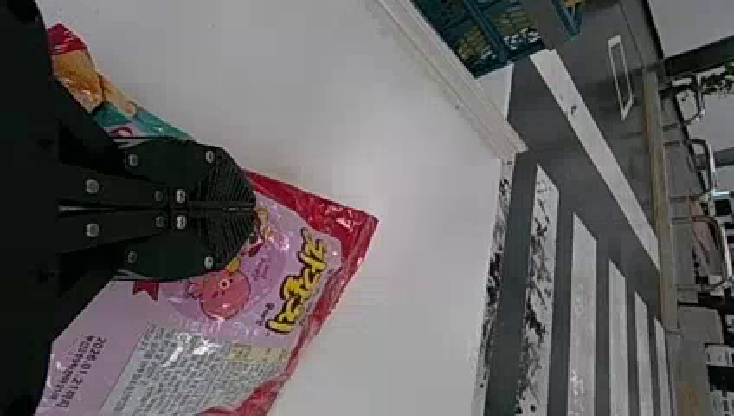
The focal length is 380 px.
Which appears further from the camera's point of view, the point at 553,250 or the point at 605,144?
the point at 605,144

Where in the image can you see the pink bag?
[303, 319]

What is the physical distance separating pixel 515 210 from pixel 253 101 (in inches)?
88.47

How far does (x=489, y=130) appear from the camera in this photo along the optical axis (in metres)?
0.579

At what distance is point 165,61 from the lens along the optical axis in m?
0.269

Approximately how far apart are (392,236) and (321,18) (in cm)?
23.9

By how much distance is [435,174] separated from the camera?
483mm

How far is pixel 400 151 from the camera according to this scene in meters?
0.440

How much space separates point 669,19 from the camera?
7.547 m

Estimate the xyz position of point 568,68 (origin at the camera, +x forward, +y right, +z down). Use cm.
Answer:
(359.5, 188.4, -132.8)

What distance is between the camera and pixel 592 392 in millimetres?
2851

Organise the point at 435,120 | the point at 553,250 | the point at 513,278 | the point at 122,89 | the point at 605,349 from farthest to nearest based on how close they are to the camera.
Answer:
the point at 605,349, the point at 553,250, the point at 513,278, the point at 435,120, the point at 122,89

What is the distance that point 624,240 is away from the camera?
4168 mm

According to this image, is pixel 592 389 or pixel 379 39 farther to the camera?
pixel 592 389

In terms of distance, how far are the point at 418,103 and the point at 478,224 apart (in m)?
0.194

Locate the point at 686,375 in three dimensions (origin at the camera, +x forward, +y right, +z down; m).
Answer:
(5.193, 4.361, 2.350)

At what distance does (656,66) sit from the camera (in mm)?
7538

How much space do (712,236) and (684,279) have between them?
2.787 metres
